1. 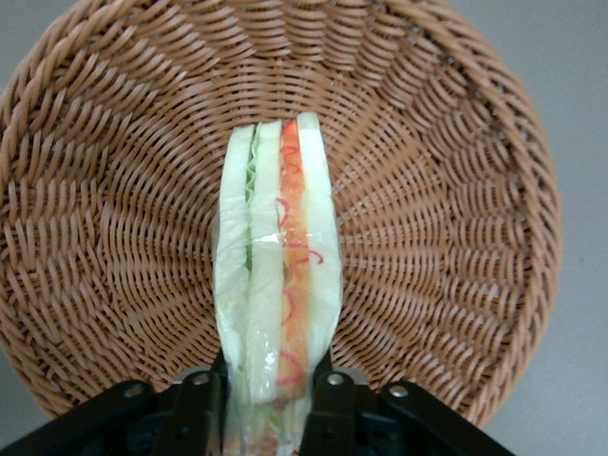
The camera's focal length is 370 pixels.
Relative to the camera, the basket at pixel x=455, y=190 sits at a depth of 21.6cm.
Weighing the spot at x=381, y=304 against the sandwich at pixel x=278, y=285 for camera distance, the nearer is the sandwich at pixel x=278, y=285.
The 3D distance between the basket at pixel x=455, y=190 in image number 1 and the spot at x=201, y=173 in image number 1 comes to 15.0cm.
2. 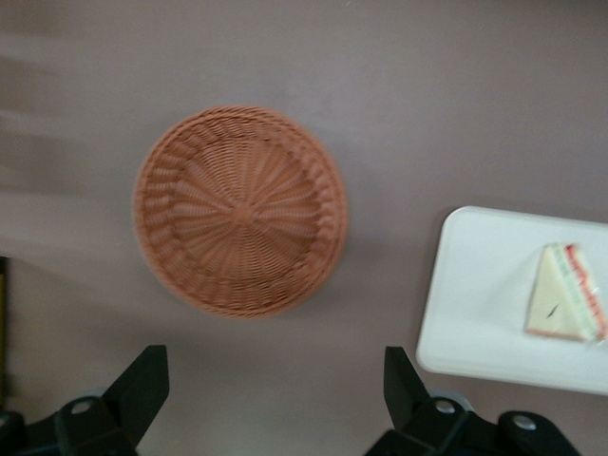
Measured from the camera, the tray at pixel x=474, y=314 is 57.4cm away.
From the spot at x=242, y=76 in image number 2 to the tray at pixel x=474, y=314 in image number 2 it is 50.0cm.
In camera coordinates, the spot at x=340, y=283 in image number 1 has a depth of 14.1cm.
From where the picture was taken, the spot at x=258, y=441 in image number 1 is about 12.1cm away.
